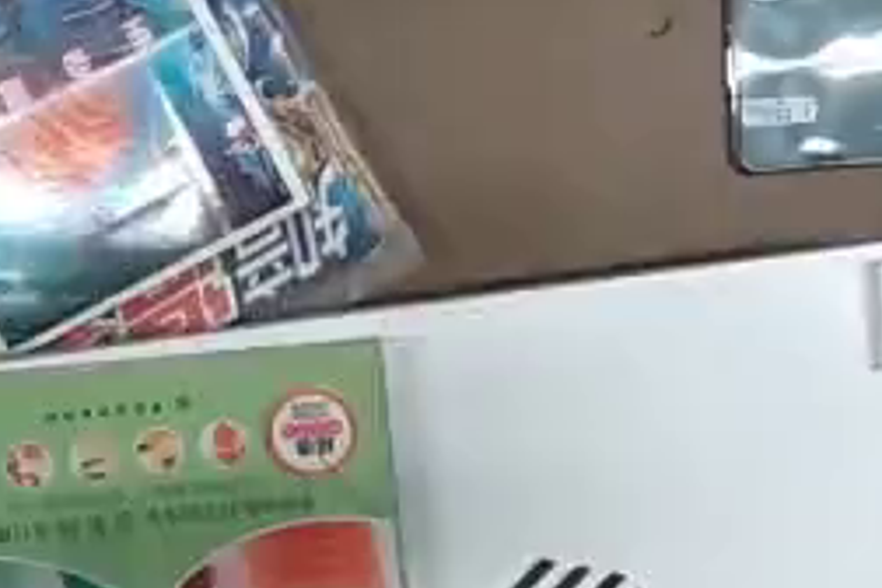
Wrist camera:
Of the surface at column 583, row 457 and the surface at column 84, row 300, the surface at column 583, row 457 is higher.
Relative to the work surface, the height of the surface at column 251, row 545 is 127 mm.
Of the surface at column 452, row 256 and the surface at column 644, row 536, the surface at column 452, row 256 is lower.
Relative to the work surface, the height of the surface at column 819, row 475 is 115 mm.
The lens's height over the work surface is 569 mm.
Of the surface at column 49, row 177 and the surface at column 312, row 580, the surface at column 312, row 580 is higher.
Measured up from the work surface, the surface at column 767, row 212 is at 0 mm.
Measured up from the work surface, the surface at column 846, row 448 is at 115 mm.
